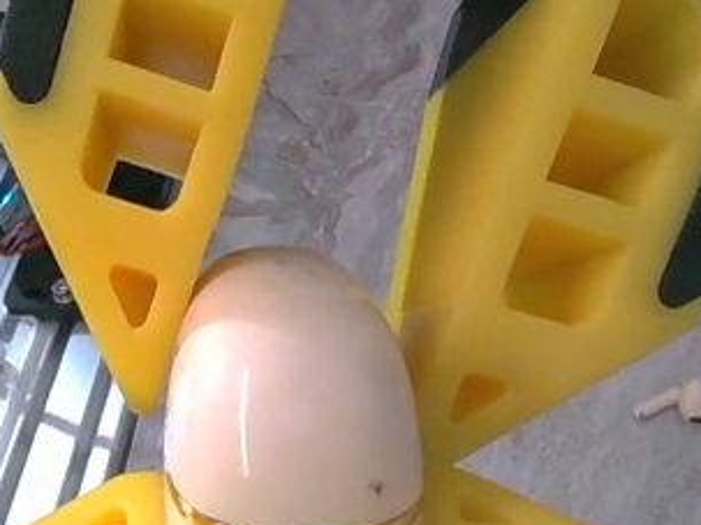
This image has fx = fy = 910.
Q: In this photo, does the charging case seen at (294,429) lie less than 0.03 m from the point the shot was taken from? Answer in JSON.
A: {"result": false}
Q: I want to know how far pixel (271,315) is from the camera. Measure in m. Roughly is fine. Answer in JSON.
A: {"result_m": 0.08}
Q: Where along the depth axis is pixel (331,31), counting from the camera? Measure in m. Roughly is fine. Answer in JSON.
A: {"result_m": 0.59}
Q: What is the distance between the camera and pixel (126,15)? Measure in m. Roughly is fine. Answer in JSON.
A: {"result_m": 0.08}
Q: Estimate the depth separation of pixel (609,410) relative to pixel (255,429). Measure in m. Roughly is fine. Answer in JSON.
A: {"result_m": 0.32}
